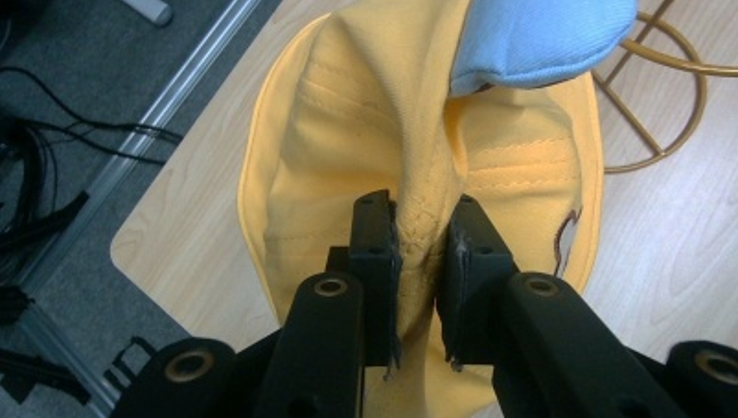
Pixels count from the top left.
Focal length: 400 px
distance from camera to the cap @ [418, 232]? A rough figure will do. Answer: 90 millimeters from the camera.
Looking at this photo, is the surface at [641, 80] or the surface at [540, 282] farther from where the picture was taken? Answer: The surface at [641, 80] is the farther one.
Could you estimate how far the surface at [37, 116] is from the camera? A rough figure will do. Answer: About 1318 millimeters.
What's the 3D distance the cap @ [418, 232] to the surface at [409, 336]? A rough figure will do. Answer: Close to 26 millimeters.
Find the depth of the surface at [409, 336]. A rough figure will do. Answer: Roughly 95 millimeters from the viewpoint.
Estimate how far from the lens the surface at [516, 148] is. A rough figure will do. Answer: 122 millimeters.
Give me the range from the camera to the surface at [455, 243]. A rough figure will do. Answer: Depth: 85 millimeters.
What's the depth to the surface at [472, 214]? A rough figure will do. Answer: Close to 96 millimeters.
